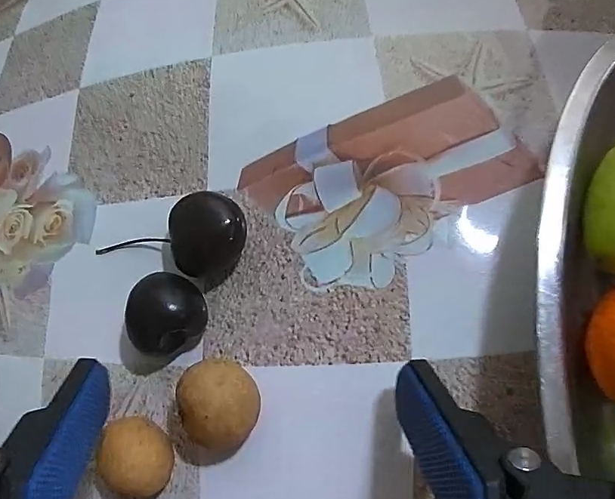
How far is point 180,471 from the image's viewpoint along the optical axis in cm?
13.5

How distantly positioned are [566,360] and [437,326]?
45 mm

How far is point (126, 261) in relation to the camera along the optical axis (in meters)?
0.160

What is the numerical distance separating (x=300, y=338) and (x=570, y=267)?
0.083m

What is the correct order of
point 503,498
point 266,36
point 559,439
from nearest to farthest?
1. point 503,498
2. point 559,439
3. point 266,36

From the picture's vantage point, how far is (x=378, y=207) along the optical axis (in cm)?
15.1

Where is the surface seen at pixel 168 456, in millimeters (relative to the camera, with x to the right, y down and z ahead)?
(-40, 62, 124)

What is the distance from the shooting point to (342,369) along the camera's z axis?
0.453 ft

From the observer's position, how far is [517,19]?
164mm

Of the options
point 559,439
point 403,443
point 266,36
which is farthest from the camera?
point 266,36

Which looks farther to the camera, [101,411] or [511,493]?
[101,411]

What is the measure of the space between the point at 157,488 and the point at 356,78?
0.514ft

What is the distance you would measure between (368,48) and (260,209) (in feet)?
0.256

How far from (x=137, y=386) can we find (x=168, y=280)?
41 millimetres

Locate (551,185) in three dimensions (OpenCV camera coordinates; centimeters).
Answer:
(6.6, -1.7, 11.2)

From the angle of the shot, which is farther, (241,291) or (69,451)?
(241,291)

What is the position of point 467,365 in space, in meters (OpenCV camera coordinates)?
(0.049, 0.035, 0.132)

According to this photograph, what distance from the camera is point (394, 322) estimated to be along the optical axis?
140 mm

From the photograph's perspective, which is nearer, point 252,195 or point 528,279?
point 528,279

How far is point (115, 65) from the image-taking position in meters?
0.188

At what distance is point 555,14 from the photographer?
0.163 meters

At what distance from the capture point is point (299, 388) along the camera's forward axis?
5.44 inches

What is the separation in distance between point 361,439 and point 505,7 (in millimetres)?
178
